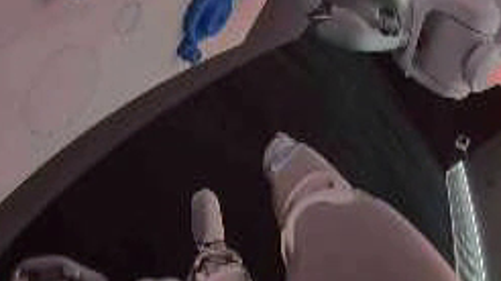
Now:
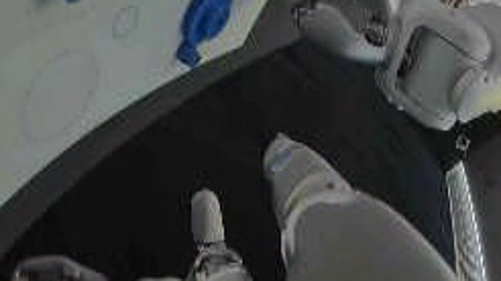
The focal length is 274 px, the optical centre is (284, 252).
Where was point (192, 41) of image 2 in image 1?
[193, 38]
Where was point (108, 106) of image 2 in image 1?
[110, 102]
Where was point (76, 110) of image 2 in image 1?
[78, 106]
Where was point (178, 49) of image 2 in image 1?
[179, 46]
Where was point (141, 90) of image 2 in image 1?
[142, 87]
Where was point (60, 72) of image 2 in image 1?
[63, 67]
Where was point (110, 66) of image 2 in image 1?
[113, 62]
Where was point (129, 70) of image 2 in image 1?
[131, 66]
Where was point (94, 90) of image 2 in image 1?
[96, 86]
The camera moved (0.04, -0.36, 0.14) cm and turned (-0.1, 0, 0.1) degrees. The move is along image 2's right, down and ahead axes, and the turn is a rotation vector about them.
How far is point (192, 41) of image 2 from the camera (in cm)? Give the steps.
Same point in image 1: (193, 38)
Lens distortion: too large to triangulate
Estimated depth ≈ 22.9 cm
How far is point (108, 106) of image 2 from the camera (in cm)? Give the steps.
Same point in image 1: (110, 102)
Lens distortion: too large to triangulate
Estimated depth ≈ 20.2 cm
